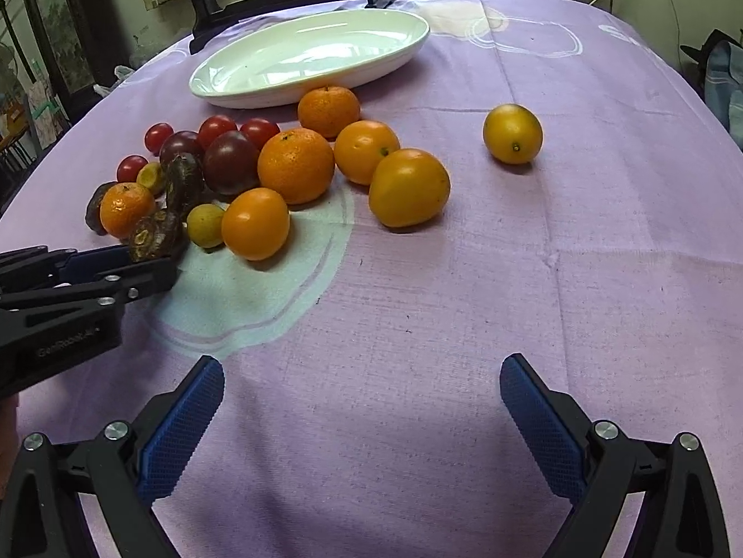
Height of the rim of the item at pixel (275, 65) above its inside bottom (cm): 3.1
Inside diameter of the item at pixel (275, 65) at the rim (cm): 23.0
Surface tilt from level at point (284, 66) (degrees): 1
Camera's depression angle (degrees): 56
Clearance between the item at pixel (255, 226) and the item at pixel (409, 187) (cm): 4.0
